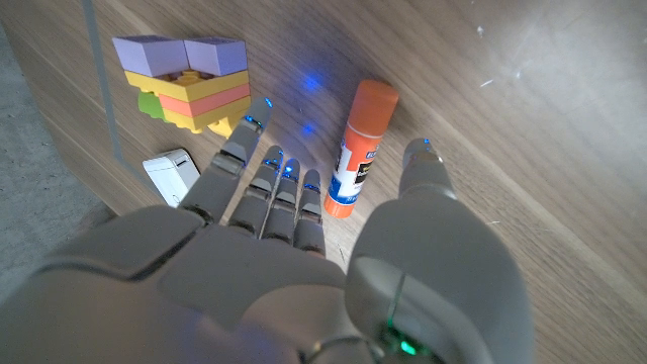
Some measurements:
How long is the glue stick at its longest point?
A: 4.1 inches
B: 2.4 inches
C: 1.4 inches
A

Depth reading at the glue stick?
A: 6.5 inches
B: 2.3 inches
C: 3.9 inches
A

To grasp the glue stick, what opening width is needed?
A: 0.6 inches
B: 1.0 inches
B

